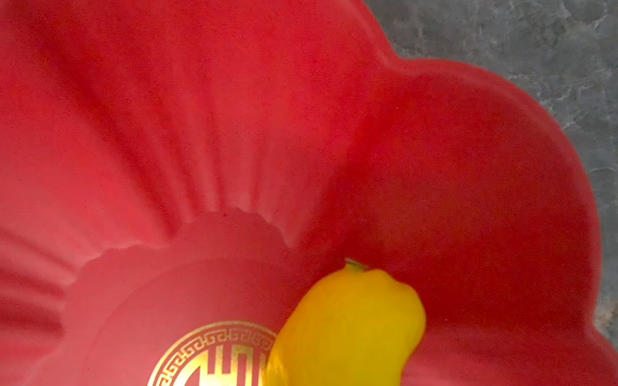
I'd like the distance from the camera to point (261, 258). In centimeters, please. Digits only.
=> 12.5
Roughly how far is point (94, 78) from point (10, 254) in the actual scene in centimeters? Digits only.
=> 5.8
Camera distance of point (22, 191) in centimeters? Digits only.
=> 10.3
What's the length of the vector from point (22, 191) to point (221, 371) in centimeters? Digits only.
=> 8.2
